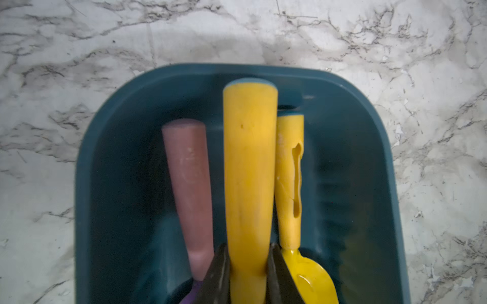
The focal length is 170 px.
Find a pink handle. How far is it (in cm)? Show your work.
Position in the image: (185, 132)
Edges: (175, 202), (211, 196)
Apparent size = √((211 − 175)² + (202 − 196)²) = 36 px
True size ≈ 2.4 cm
Depth = focal length × true size ÷ apparent size = 170 × 2.4 ÷ 36 = 11.3 cm
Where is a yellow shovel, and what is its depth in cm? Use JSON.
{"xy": [312, 278], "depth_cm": 14.5}
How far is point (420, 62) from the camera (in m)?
0.212
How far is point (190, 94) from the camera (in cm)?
9.9
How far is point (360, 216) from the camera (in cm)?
12.2
